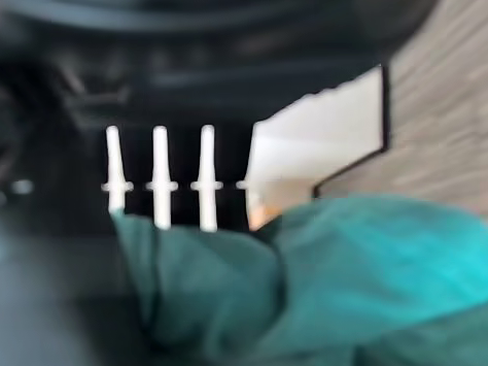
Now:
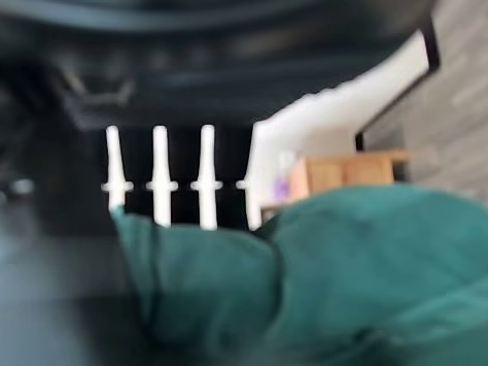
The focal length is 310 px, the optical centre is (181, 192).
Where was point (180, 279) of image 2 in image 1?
moved
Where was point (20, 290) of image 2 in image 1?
moved
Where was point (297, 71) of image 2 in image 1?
on the gripper
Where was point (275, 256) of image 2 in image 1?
on the gripper
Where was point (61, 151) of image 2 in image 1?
on the gripper
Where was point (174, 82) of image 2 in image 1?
on the gripper
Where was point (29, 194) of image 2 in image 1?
on the gripper
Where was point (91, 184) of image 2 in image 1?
on the gripper
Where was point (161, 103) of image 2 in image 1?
on the gripper
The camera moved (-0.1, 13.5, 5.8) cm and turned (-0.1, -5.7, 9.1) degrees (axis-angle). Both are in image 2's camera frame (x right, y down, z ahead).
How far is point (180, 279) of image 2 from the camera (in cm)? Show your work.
In image 1: it moved, so can't triangulate
Depth by eye ≈ 8.4 cm
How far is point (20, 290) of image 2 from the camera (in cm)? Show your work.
In image 1: it moved, so can't triangulate
Depth by eye ≈ 6.5 cm
